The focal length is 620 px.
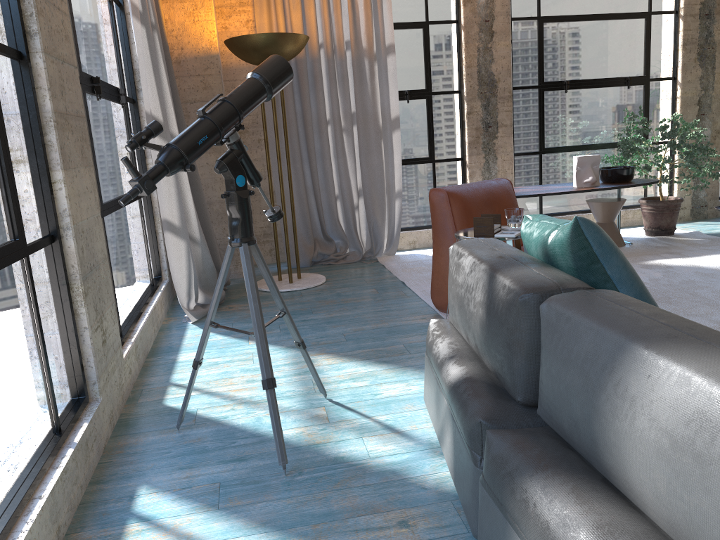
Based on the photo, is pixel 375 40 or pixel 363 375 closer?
pixel 363 375

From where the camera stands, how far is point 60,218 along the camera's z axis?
2.25m

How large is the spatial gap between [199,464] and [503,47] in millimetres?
4891

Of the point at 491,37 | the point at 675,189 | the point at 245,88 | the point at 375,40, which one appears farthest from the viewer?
the point at 675,189

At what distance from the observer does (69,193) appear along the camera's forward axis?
2.26 m

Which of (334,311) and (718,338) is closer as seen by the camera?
(718,338)

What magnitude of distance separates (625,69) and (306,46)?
3161 mm

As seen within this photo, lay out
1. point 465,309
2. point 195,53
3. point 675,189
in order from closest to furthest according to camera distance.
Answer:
1. point 465,309
2. point 195,53
3. point 675,189

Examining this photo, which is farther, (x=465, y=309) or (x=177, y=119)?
(x=177, y=119)

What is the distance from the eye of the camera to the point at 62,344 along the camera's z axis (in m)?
2.24

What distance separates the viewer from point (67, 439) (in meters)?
2.09

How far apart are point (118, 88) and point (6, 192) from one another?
6.83 feet

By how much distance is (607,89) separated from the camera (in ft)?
20.1

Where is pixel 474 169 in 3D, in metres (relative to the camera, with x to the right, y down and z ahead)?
(1.10, -0.96, 5.95)

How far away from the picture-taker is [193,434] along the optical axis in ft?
7.97

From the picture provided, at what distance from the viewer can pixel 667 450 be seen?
1019 millimetres

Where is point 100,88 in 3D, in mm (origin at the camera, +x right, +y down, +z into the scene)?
(-1307, -911, 3137)

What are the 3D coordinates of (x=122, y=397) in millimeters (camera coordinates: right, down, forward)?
(-1045, 562, 2745)

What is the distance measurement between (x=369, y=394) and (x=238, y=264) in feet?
9.22

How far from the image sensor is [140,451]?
2330 mm

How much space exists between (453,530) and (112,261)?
221 centimetres

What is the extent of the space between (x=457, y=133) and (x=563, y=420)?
4876 millimetres

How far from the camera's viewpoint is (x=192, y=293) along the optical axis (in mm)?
4060
